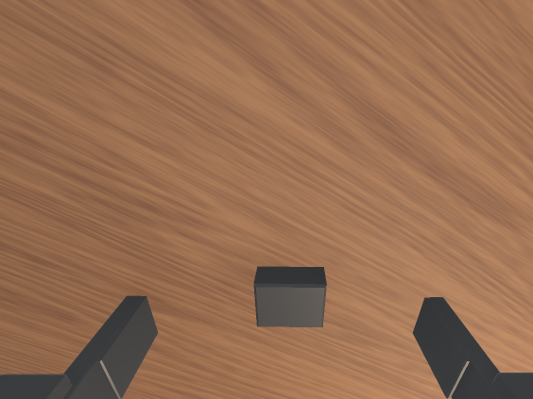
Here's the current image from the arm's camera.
How do I get my jaws over to the surface at [187, 359]? Need all three directions. Round it.

Left 2 inches, down 2 inches, forward 0 inches.

What lateral offset separates the surface at [197, 350] from the gripper's fingertips? Round it.

Left 2 inches.

In the robot's wrist image, does the tool tip move up or down to aim at the block at [290, 296]?

Up.

gripper has to go left to reach the surface at [333, 207]? (Y/N)

N.

